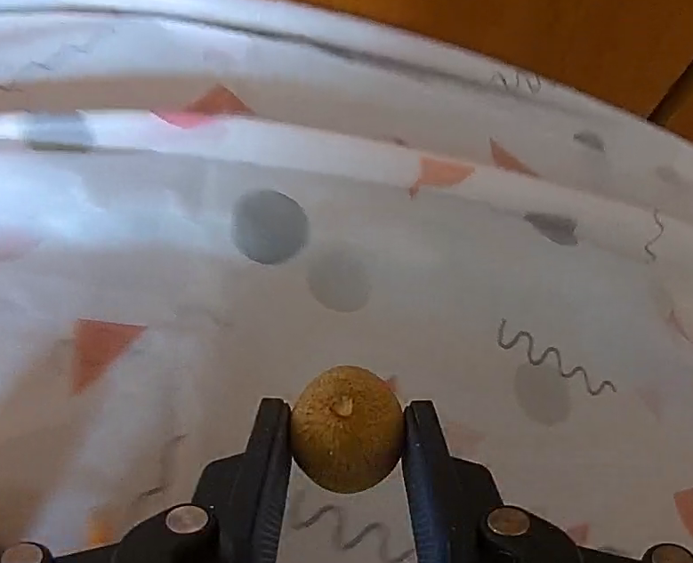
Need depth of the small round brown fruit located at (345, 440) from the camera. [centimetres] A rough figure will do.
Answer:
Approx. 10 centimetres.
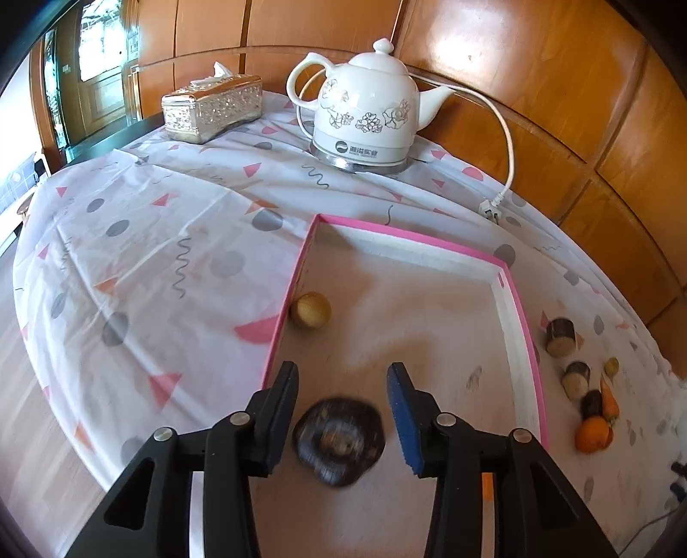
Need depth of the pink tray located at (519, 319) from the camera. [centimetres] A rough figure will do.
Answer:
Approx. 19 centimetres.
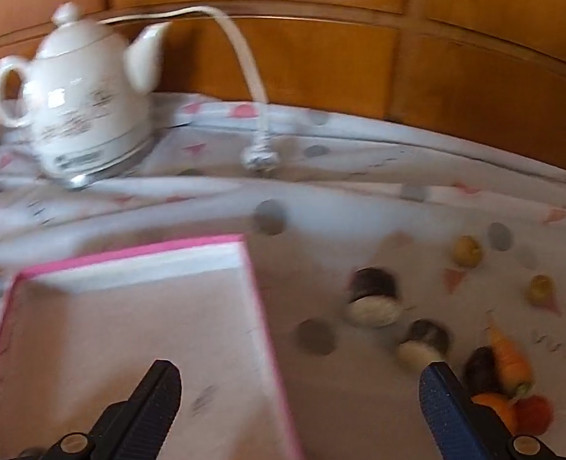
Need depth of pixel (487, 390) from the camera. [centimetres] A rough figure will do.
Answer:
Approx. 20 centimetres.
